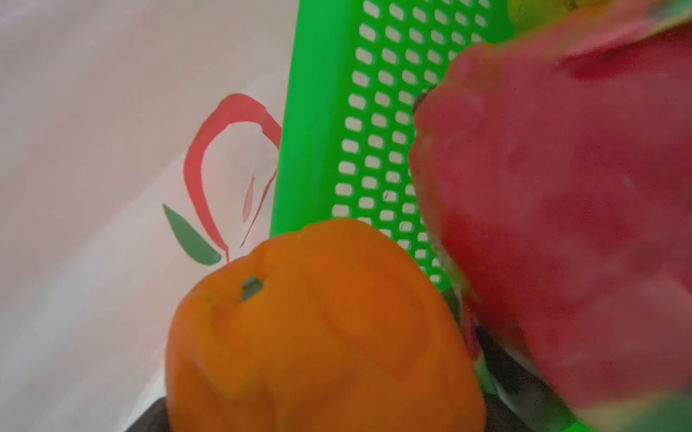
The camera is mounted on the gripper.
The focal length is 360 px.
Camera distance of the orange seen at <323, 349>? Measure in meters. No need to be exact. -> approximately 0.07 meters
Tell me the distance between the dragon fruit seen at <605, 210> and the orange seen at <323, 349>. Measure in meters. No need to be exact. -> approximately 0.06 meters
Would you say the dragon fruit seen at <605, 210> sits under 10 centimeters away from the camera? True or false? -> true
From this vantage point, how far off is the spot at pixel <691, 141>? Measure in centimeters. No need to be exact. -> approximately 6 centimeters
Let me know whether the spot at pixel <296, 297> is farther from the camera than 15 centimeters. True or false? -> false
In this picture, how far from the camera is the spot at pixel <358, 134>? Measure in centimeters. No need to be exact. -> approximately 13 centimeters
